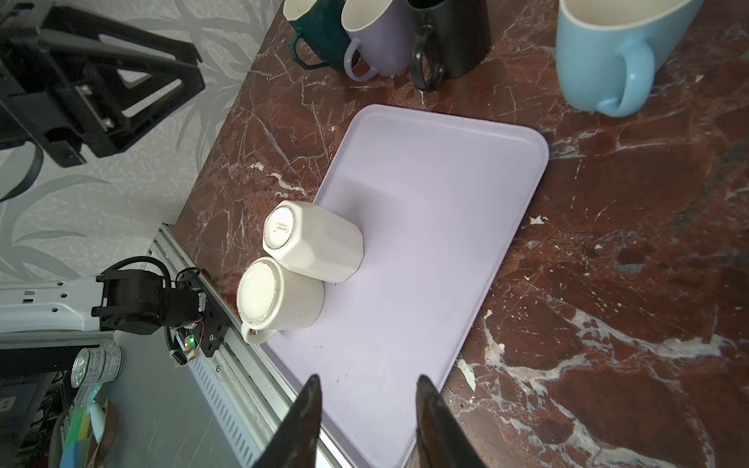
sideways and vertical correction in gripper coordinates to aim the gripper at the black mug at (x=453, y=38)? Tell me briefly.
You'd move 3.8 inches right and 5.6 inches up.
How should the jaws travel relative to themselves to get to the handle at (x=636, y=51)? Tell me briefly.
7.0 inches right, 4.4 inches up and 5.7 inches forward, gripper frame.
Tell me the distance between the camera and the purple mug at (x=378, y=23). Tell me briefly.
The purple mug at (x=378, y=23) sits about 13.0 inches away.
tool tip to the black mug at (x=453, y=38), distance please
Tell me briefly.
The black mug at (x=453, y=38) is 13.6 inches away.
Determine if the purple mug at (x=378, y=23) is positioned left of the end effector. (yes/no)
no
